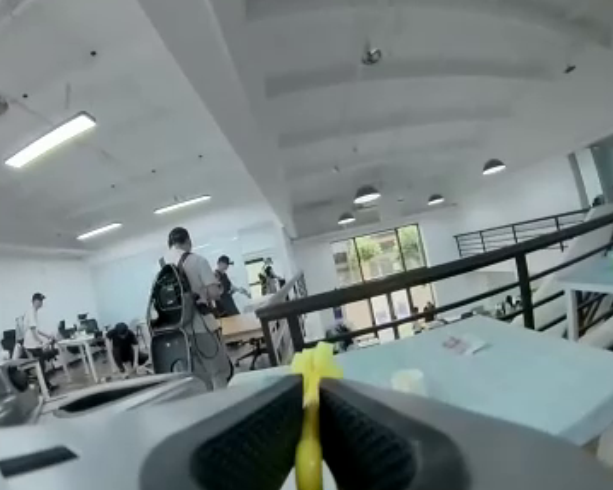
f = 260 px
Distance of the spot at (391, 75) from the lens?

Around 3.35 metres

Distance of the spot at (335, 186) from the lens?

Around 6.48 metres

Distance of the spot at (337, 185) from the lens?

Around 6.48 metres

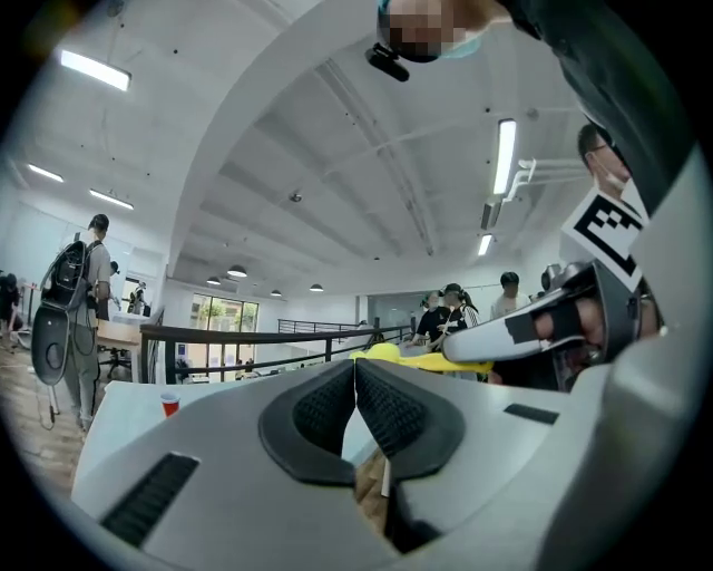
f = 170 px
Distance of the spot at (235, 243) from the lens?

Around 4.76 metres

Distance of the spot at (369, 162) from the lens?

Around 2.40 metres

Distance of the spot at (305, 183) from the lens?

Around 2.94 metres

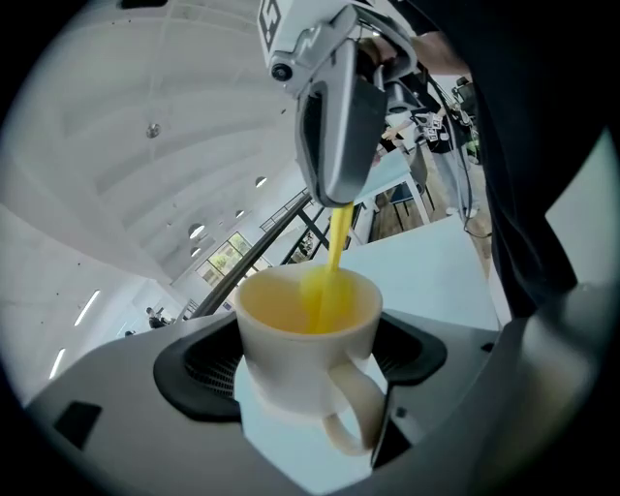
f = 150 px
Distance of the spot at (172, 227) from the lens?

Around 4.05 metres

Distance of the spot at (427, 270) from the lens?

Around 0.31 metres

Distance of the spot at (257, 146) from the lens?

Around 4.95 metres

